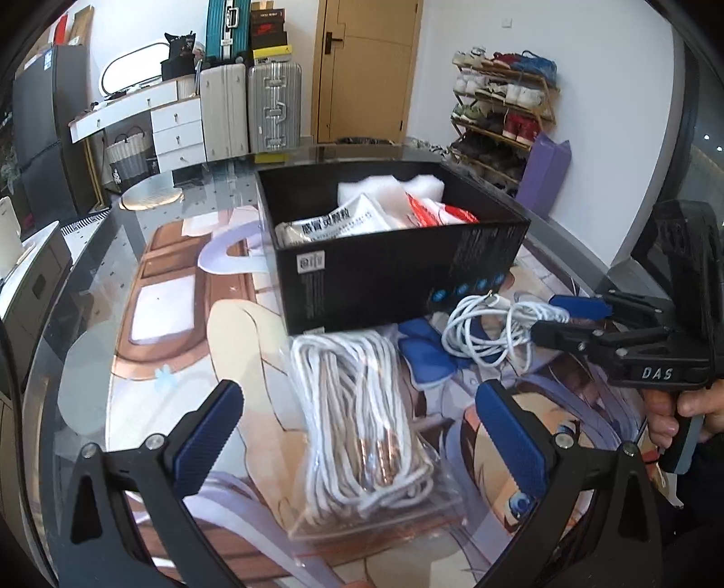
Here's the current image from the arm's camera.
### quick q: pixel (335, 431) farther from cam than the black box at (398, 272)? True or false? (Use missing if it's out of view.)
false

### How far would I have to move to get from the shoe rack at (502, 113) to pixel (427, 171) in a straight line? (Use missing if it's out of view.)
165.2 centimeters

